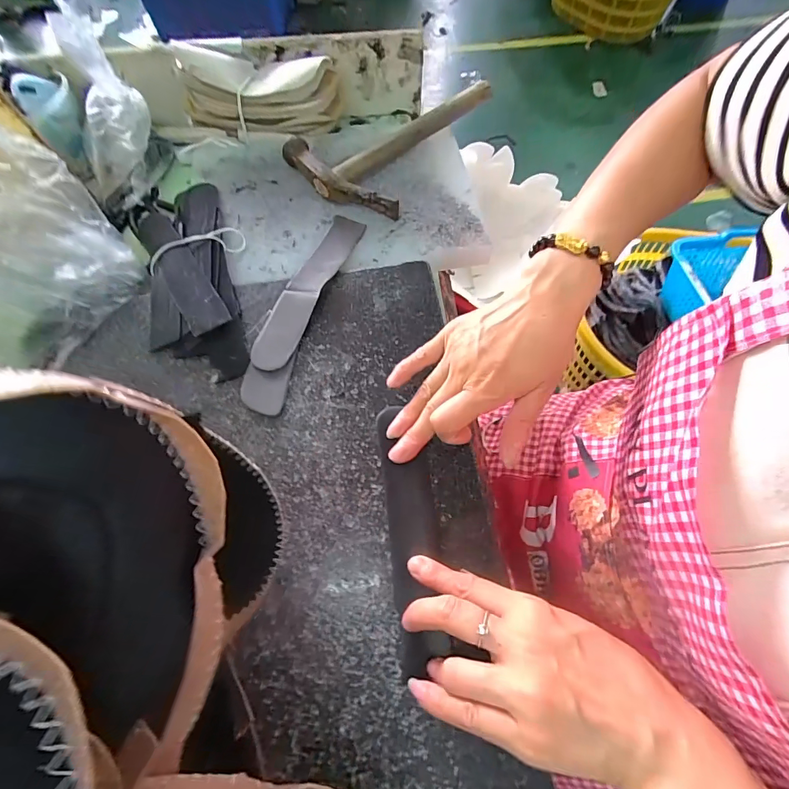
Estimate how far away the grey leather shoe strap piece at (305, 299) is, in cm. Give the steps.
Edges: (349, 219), (260, 370)
True size ≈ 16.1 cm
Apparent size = √((349 - 260)² + (370 - 219)²) = 175 px
Focal length ≈ 400 px
Distance from the camera = focal length · true size / apparent size = 400 · 16.1 / 175 = 36.8 cm
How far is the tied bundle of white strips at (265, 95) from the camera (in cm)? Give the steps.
Edges: (181, 84), (341, 100)
True size ≈ 17.6 cm
Apparent size = √((341 - 181)² + (100 - 84)²) = 161 px
Distance from the camera = focal length · true size / apparent size = 400 · 17.6 / 161 = 43.7 cm
